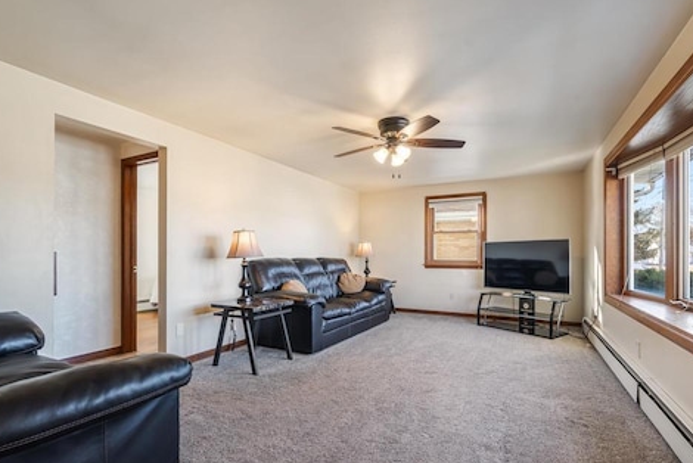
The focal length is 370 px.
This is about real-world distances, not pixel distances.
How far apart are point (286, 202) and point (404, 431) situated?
3.79 metres

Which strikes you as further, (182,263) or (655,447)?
(182,263)

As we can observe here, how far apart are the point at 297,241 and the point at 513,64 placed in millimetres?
3857

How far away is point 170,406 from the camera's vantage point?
157 cm

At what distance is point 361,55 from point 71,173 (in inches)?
131

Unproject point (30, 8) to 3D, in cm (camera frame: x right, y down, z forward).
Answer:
(-164, -115, 203)

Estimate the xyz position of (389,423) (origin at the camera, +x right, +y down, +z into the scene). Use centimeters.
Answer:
(29, 126, 231)

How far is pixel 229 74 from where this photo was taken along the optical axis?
265 centimetres

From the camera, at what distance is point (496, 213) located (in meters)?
6.09

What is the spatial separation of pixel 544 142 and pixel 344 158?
7.70 feet

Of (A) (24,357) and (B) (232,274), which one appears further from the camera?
(B) (232,274)

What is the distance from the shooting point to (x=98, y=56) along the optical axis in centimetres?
248

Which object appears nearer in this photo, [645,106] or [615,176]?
[645,106]

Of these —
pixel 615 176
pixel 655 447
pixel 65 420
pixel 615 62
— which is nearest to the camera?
pixel 65 420

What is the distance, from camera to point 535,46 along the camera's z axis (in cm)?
222

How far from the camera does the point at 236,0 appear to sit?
1.90m

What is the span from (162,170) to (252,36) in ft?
6.73

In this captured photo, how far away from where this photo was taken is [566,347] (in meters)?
4.17

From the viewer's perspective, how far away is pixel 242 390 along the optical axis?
2.92 meters

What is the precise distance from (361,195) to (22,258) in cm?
549

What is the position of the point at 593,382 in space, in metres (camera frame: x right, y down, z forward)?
(2.12, 1.30, 3.00)

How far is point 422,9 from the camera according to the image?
75.6 inches

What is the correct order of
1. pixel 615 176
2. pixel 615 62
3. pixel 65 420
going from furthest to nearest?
1. pixel 615 176
2. pixel 615 62
3. pixel 65 420
